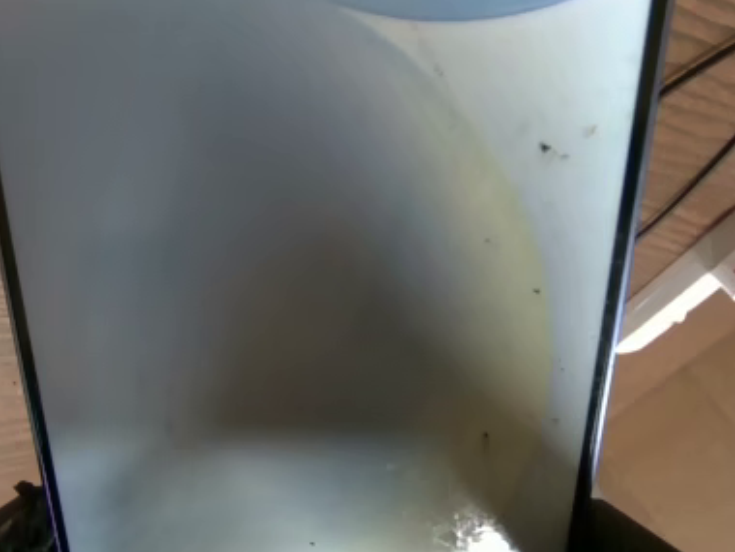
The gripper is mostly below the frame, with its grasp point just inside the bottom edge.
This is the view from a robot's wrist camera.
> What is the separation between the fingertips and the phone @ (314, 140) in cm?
5.7 centimeters.
